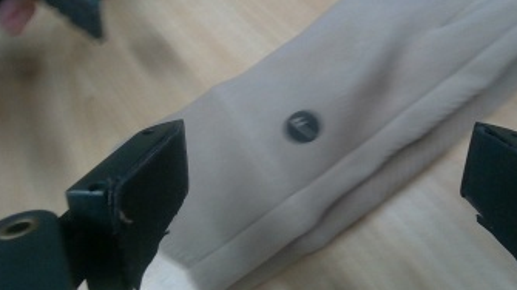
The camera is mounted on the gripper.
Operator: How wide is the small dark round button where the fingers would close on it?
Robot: About 1.3 centimeters
